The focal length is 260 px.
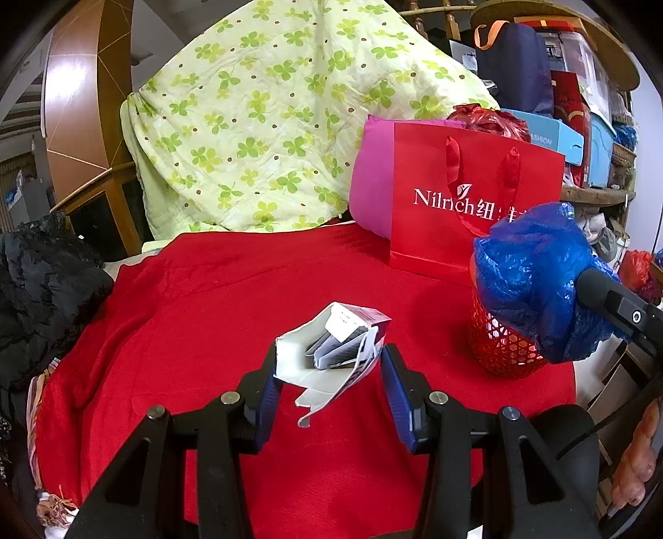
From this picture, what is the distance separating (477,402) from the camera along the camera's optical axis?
0.30 metres

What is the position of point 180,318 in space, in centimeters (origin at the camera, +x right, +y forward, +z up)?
(-36.7, 53.9, -8.4)

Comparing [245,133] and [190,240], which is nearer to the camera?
[190,240]

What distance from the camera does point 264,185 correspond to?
38.27 inches

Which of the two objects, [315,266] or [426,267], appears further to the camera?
[315,266]

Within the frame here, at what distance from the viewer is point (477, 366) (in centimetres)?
35.0

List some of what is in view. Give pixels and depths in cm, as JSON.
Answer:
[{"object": "red-covered tabletop", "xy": [207, 299], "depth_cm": 59.1}, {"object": "opened white medicine carton", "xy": [332, 346], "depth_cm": 10.6}]

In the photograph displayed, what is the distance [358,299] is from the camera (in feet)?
1.71

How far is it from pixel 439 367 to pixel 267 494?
31.4 cm

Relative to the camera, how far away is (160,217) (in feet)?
3.12

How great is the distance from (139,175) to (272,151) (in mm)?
644

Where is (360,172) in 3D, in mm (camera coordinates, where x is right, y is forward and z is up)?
(92, 726, 344)

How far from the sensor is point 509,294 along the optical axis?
0.352 ft

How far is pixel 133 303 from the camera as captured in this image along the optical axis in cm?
55.7

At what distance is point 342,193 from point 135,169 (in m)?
0.97

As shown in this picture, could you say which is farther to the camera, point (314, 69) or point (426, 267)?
point (314, 69)

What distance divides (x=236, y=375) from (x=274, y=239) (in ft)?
1.74

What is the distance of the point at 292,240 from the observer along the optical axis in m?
0.81
